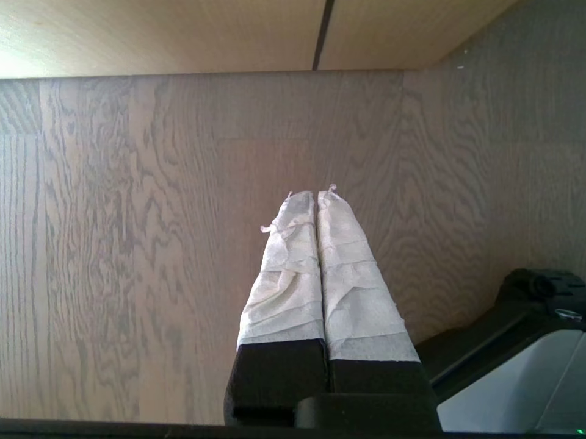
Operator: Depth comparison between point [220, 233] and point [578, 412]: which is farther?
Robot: Point [220, 233]
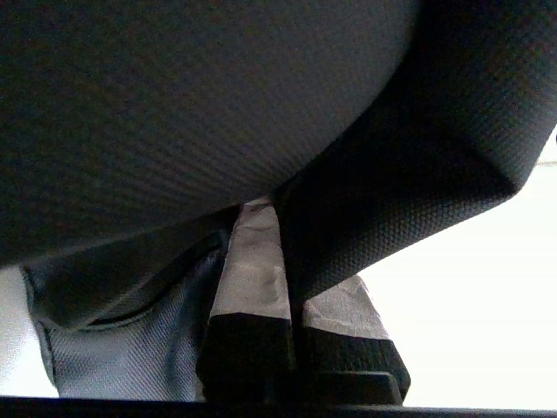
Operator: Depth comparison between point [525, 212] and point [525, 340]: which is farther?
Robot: Point [525, 212]
